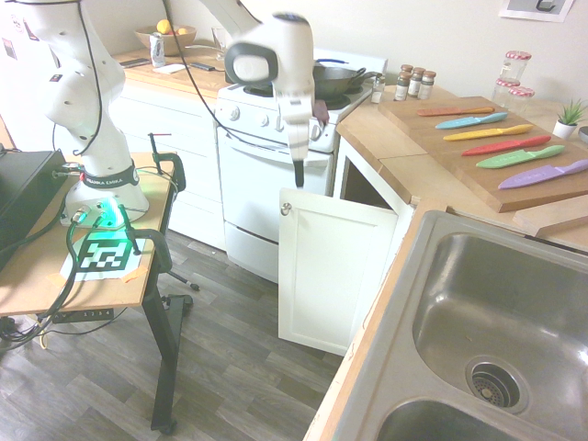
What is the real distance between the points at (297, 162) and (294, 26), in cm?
27.0
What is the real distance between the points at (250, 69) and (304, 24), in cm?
12.9
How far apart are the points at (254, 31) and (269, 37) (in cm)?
3.7
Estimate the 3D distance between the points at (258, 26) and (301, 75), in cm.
16.5
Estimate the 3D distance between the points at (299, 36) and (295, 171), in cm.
27.9
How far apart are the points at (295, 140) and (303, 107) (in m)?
0.065
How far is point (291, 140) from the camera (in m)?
0.736
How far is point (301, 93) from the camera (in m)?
0.733
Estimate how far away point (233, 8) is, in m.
0.747
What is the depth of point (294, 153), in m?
0.752
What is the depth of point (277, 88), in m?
0.740
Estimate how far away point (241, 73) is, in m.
0.708
